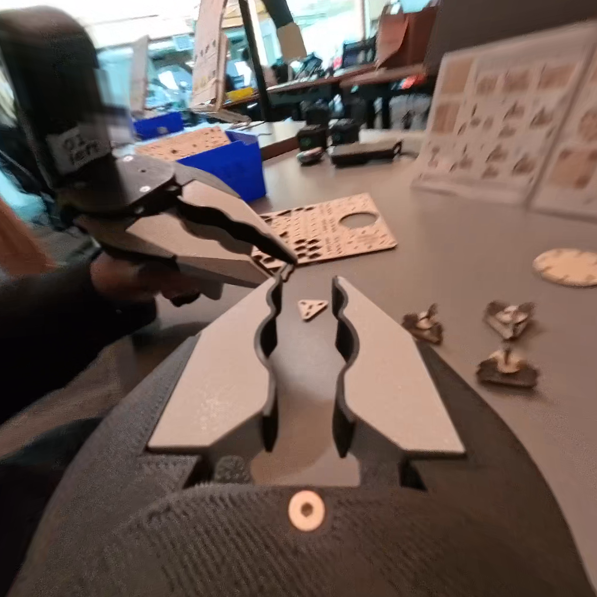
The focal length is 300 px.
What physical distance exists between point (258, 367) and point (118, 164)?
0.220 m

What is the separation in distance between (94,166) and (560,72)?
1.473 feet

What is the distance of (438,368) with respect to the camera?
81mm

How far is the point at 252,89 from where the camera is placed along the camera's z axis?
3735mm

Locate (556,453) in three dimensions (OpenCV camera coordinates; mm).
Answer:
(134, 80, 147)

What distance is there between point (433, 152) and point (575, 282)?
0.949 ft

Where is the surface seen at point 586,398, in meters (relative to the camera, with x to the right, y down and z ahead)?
(0.167, 0.058, 0.165)

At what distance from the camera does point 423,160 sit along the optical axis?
0.456 metres

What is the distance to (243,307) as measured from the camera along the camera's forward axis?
0.109m

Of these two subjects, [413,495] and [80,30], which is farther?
[80,30]

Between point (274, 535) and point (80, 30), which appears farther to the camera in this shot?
point (80, 30)

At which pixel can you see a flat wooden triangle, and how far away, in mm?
[312, 308], 282 mm

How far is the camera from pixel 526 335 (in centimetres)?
20.7

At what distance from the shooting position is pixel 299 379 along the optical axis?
0.222 metres

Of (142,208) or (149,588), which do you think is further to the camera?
(142,208)

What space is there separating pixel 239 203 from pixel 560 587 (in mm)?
220

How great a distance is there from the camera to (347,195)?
49.8cm

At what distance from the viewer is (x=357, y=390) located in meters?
0.075
